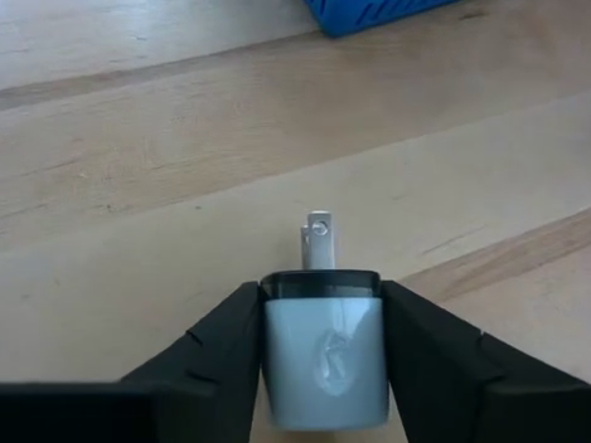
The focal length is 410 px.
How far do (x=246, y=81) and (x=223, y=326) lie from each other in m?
0.09

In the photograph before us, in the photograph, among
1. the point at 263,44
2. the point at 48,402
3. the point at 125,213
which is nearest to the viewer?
the point at 48,402

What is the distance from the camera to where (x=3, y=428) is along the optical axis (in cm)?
3.5

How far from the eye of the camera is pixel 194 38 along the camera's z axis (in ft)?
0.44

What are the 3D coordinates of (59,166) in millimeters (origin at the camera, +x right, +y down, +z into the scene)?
(-67, -16, 114)

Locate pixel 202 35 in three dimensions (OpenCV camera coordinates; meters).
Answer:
(-0.031, -0.062, 0.135)

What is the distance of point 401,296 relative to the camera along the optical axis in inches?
3.71

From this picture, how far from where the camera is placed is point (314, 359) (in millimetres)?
83

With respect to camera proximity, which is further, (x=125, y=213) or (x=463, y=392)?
(x=125, y=213)

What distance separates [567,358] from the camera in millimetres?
126

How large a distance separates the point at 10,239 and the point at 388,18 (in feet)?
0.47

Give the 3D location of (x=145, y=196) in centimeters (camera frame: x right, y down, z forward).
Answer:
(-4.3, -0.7, 11.6)

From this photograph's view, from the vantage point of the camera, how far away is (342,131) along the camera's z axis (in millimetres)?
134

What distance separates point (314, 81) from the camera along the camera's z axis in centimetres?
13.8

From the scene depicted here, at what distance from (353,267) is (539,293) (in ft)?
0.20

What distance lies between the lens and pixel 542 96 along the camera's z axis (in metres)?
0.15

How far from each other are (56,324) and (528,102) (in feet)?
0.56

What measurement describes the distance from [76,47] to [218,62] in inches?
1.75

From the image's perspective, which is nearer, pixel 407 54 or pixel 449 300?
pixel 449 300

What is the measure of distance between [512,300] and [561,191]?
1.80 inches

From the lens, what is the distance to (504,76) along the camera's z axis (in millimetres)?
154

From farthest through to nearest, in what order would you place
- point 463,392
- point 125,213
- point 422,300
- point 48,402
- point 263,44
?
point 263,44 > point 125,213 > point 422,300 > point 463,392 > point 48,402
